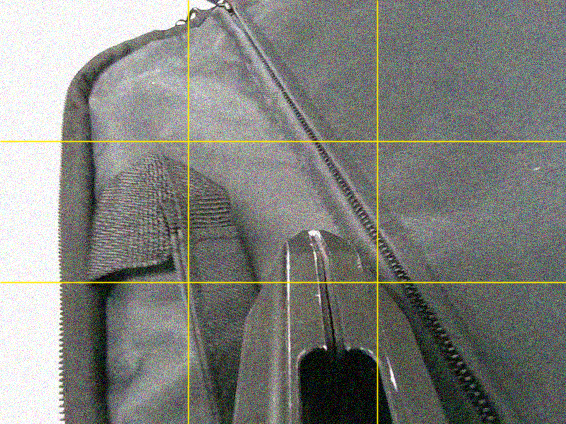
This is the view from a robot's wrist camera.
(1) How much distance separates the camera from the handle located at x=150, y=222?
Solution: approx. 98 millimetres
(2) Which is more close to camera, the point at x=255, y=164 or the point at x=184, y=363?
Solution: the point at x=184, y=363
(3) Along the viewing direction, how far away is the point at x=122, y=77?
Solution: approx. 160 millimetres
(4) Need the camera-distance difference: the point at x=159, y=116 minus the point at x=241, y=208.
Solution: approx. 29 millimetres
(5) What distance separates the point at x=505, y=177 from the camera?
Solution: approx. 96 millimetres
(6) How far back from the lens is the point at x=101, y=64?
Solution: approx. 164 millimetres
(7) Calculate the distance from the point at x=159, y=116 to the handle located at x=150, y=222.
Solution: approx. 62 millimetres
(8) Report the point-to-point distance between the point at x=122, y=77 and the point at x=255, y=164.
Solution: approx. 89 millimetres
